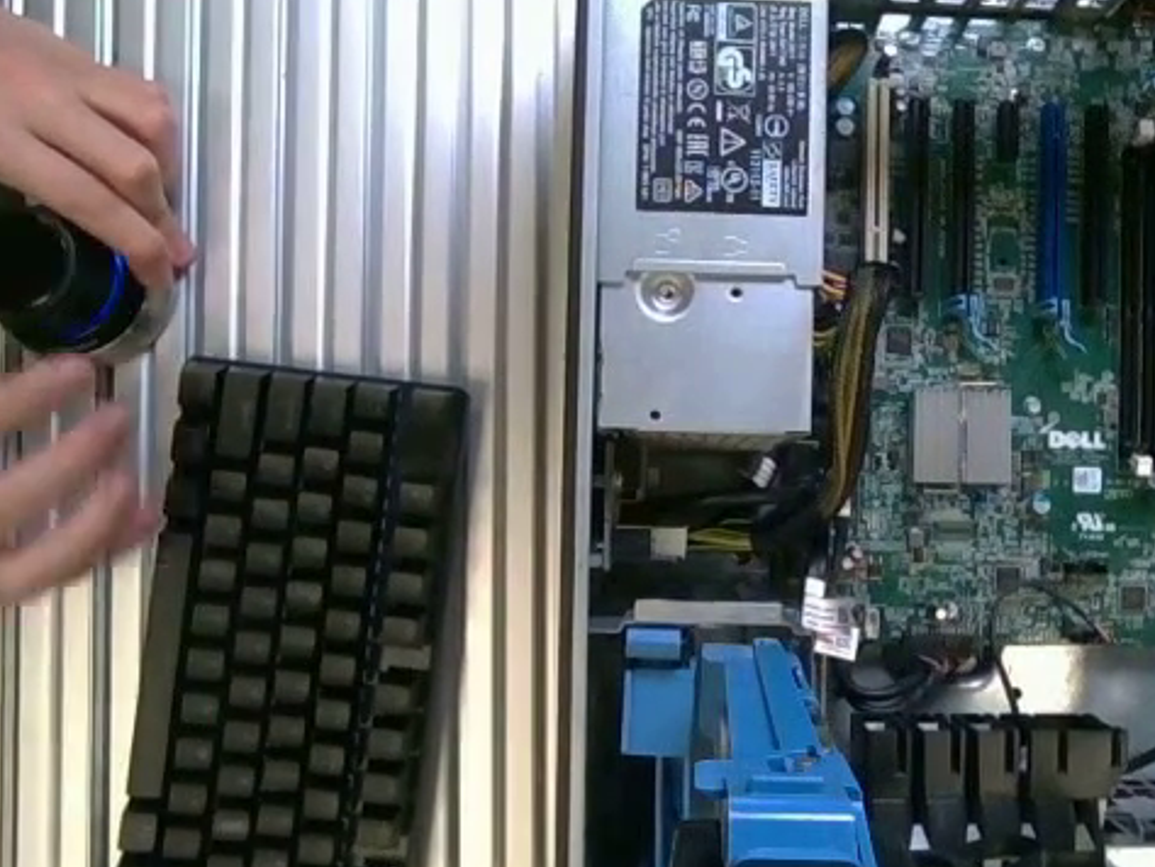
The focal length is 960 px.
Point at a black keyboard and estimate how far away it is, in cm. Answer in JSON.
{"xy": [305, 549], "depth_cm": 40.8}
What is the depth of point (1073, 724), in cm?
36.7
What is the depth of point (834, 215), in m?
0.428
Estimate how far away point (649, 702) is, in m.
0.289
